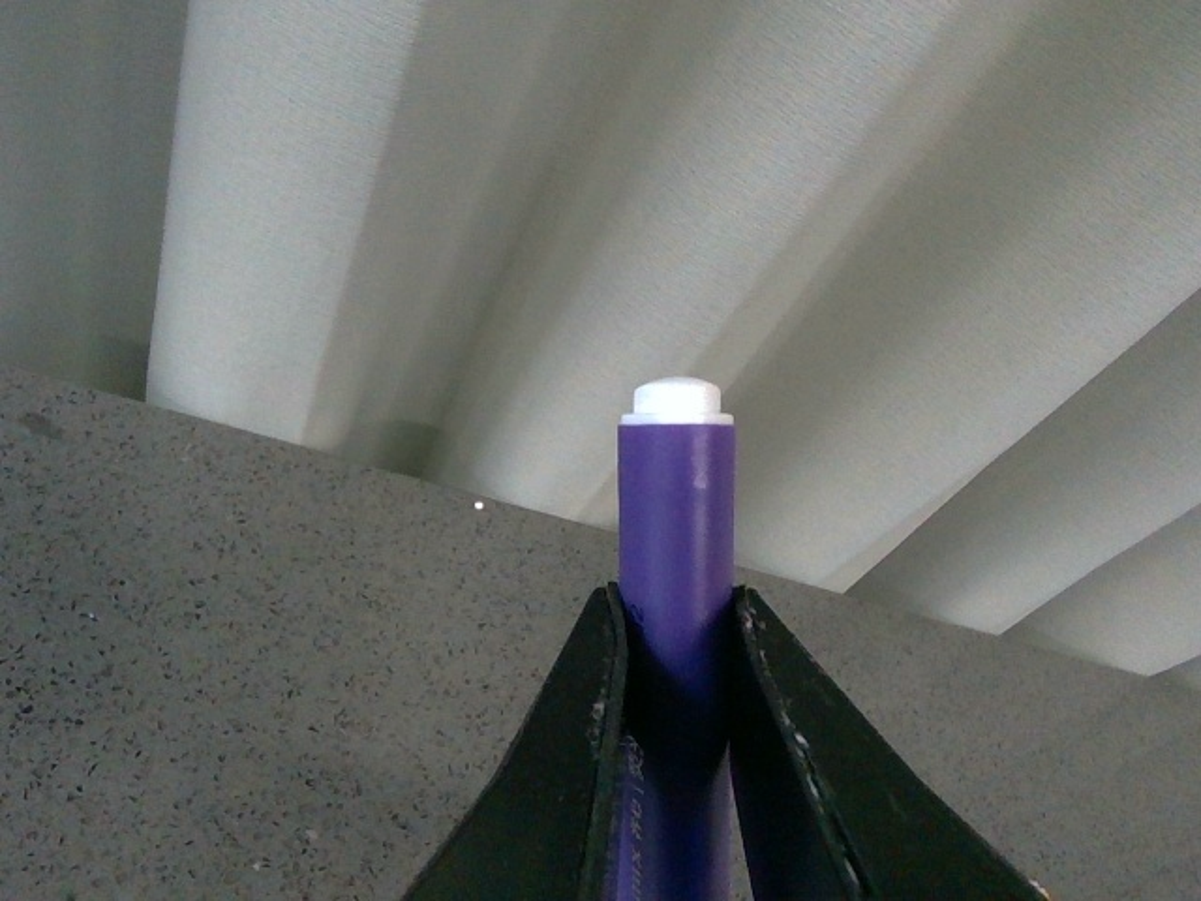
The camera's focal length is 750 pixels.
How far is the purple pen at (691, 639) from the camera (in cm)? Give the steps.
Physical size ~ 1.1 cm
Edges: (630, 638), (726, 640)
Apparent size = sqrt((726 - 630)**2 + (640 - 638)**2) = 96 px
Depth = focal length * physical size / apparent size = 750 * 1.1 / 96 = 8.6 cm
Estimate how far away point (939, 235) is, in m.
0.316
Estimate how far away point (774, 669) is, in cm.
8.1
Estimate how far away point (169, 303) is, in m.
0.299
